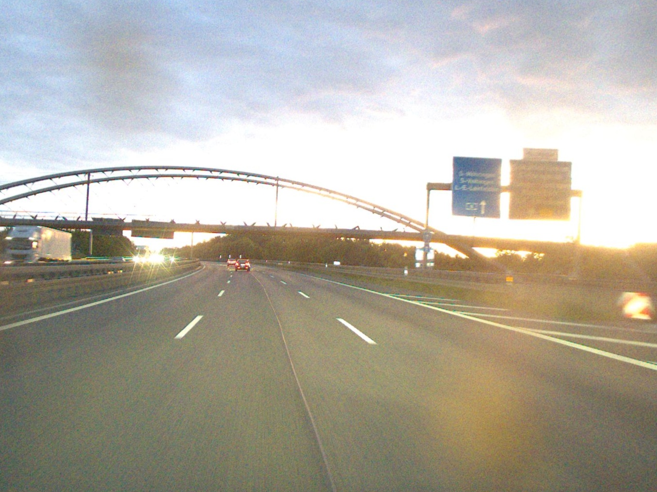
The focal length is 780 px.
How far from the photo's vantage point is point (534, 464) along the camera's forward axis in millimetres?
6005

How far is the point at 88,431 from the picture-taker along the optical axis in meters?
6.89

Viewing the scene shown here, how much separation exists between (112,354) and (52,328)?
5.20 meters

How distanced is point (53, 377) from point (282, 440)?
14.6ft

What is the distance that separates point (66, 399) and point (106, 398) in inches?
16.8

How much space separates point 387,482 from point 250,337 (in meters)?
10.4

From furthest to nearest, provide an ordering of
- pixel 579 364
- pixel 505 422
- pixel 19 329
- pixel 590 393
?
pixel 19 329, pixel 579 364, pixel 590 393, pixel 505 422

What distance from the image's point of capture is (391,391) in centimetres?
921

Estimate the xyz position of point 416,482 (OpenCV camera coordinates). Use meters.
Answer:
(0.61, 1.57, 5.45)

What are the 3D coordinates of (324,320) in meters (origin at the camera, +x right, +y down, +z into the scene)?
(-0.10, 1.82, 20.03)

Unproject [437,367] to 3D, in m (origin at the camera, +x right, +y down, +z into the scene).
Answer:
(1.58, 1.69, 11.50)

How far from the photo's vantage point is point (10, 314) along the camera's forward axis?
20.5 meters

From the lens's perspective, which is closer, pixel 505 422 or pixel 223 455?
pixel 223 455

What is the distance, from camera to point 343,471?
5.78m

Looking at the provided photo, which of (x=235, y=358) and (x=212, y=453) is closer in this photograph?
(x=212, y=453)

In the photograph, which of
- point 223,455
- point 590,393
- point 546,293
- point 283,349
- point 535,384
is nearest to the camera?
point 223,455

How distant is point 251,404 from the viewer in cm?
834

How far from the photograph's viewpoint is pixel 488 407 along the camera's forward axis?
838 cm

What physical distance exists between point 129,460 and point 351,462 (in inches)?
67.1

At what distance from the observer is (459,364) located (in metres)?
11.8

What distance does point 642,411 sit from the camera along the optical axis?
8134 millimetres

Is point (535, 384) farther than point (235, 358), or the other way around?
point (235, 358)

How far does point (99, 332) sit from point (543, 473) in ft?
39.1
